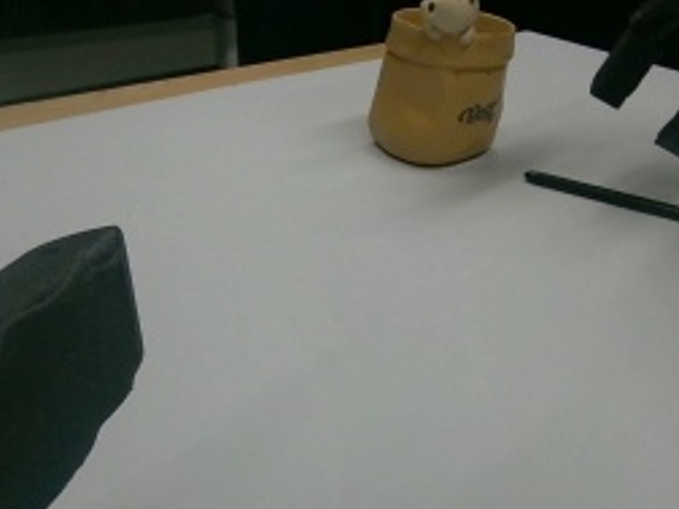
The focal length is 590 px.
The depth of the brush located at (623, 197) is 0.328 m.
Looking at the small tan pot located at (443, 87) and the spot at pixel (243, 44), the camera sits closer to the small tan pot located at (443, 87).
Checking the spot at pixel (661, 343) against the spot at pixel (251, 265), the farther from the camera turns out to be the spot at pixel (251, 265).
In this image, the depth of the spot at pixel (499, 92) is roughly 0.353 m.
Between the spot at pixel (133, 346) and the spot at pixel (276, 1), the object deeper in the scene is the spot at pixel (276, 1).
